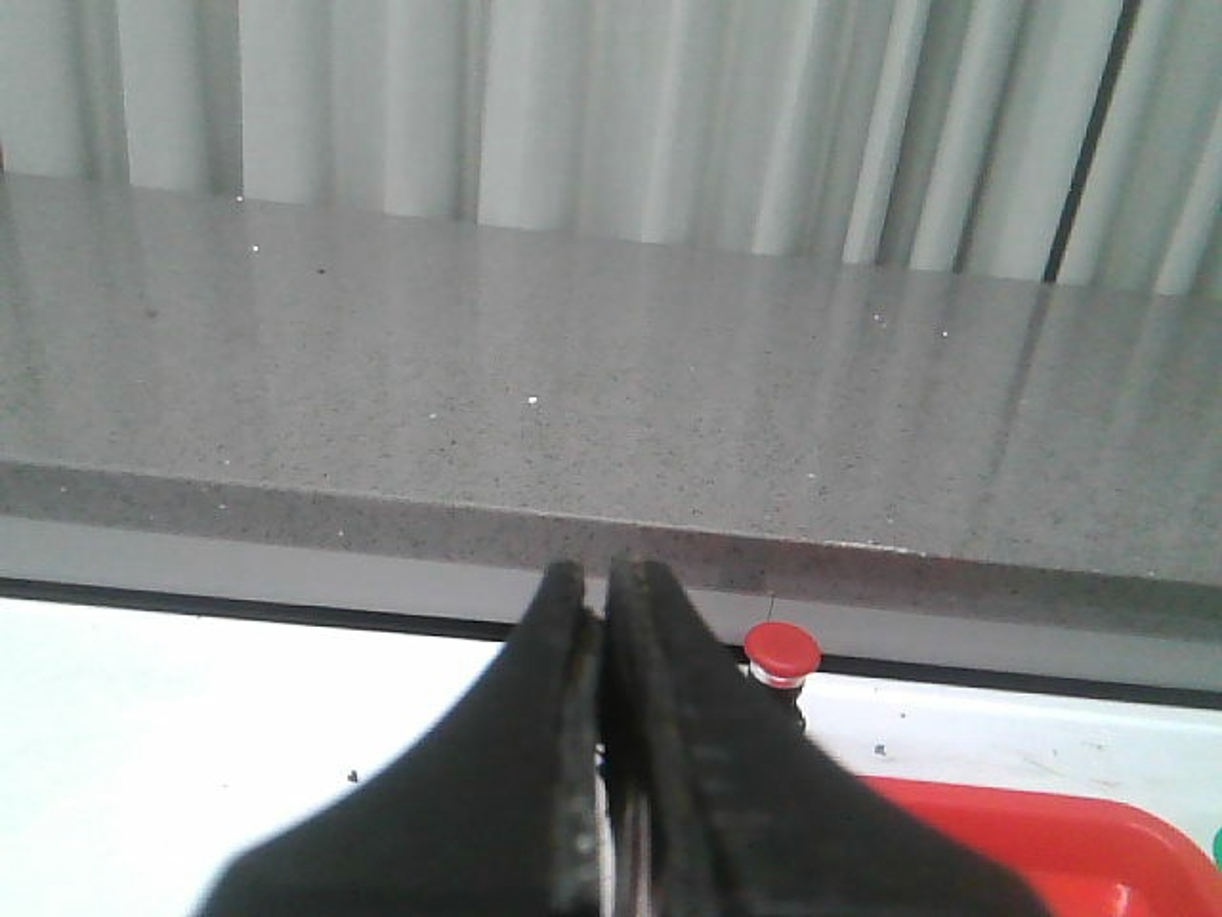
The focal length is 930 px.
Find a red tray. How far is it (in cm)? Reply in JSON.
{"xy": [1096, 858], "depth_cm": 45.1}
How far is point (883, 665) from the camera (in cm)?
58.5
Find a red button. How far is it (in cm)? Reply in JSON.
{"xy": [778, 648], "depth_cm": 47.6}
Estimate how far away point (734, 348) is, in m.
0.801
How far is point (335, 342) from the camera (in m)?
0.730
